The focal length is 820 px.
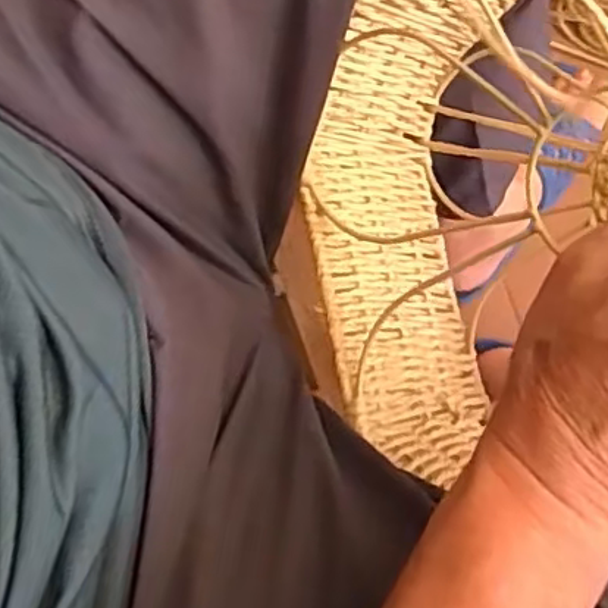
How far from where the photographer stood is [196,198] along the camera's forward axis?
0.425 metres

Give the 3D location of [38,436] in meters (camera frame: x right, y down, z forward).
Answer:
(-0.092, 0.045, 0.330)

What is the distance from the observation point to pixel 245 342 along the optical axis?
431 mm

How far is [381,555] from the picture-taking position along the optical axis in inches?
14.37

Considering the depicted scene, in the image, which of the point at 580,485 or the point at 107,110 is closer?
the point at 580,485

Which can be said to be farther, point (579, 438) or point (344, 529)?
point (344, 529)

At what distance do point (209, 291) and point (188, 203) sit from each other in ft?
0.147

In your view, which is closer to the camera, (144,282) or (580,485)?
(580,485)

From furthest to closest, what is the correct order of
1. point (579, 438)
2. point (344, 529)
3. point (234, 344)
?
point (234, 344) → point (344, 529) → point (579, 438)

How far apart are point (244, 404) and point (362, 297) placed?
8.6 centimetres

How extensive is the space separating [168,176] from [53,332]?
0.357ft

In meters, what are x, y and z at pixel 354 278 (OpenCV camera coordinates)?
(0.029, -0.015, 0.454)

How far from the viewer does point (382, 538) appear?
0.370 metres

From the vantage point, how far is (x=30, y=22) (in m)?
0.407

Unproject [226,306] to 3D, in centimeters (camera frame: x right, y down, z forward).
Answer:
(-3.6, -0.1, 43.0)

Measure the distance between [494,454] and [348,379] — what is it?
5.70 inches

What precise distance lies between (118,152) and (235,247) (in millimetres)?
79

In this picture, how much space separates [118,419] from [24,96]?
165 millimetres

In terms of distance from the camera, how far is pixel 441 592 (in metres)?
0.282

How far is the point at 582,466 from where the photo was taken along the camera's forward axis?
280 mm

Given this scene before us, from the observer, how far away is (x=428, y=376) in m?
0.475

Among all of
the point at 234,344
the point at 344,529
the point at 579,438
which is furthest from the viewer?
the point at 234,344

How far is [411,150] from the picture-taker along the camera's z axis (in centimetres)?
51.7
